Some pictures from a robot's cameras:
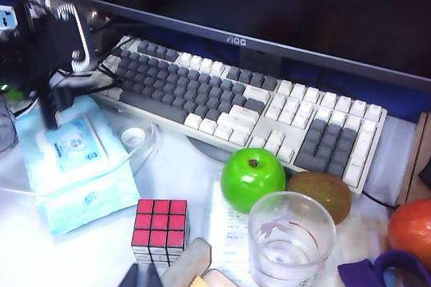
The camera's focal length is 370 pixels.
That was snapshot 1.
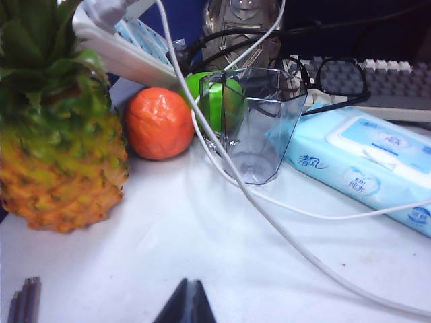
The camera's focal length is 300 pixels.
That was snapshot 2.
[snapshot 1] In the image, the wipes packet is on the left.
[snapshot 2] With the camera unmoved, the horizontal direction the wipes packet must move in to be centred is left.
